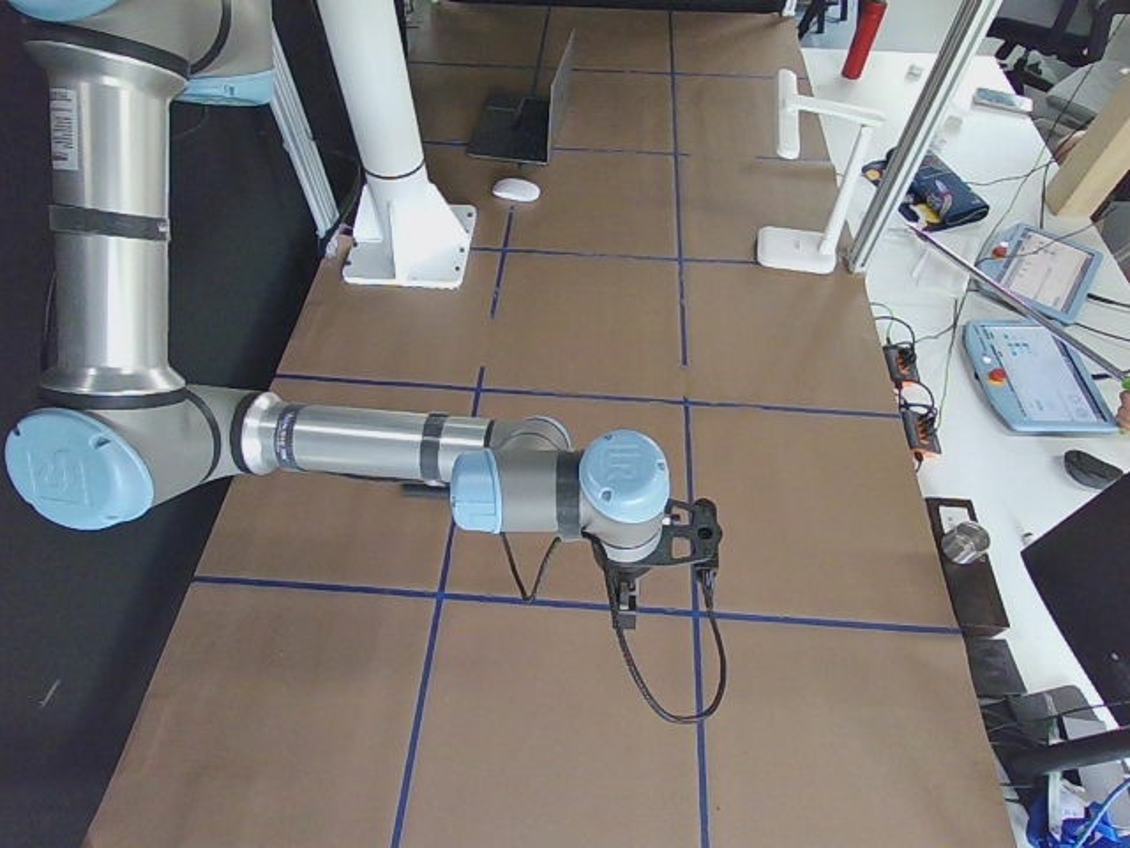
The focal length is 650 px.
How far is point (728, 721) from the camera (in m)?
0.920
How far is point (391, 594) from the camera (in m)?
1.026
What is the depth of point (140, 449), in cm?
58.4
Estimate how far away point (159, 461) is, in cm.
60.4
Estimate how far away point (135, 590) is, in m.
1.053
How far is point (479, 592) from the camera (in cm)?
102.9
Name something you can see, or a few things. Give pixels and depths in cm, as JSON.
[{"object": "grey laptop", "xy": [516, 129], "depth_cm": 173.8}, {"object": "white computer mouse", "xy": [514, 189], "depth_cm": 157.5}, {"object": "black desk mouse", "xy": [1093, 472], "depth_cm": 124.5}, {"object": "red bottle", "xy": [866, 27], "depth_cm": 200.3}, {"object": "aluminium frame post", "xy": [968, 27], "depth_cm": 101.7}, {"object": "white desk lamp", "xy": [783, 248], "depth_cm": 145.2}]
